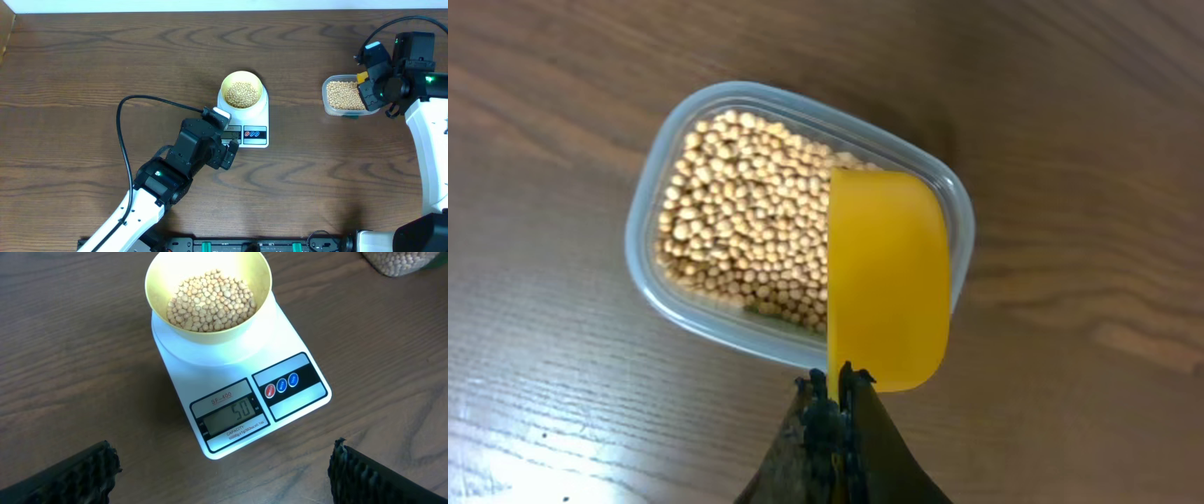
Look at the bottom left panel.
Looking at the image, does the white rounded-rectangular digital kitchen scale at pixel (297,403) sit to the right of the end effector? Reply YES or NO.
YES
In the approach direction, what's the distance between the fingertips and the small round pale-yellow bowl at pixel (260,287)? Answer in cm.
18 centimetres
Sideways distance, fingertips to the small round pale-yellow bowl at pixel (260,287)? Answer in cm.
Right 4 centimetres
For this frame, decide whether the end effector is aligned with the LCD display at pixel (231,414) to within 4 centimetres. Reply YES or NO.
NO
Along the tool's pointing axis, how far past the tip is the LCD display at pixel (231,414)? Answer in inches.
5 inches
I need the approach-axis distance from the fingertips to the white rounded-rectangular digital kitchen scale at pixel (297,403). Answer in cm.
13 centimetres
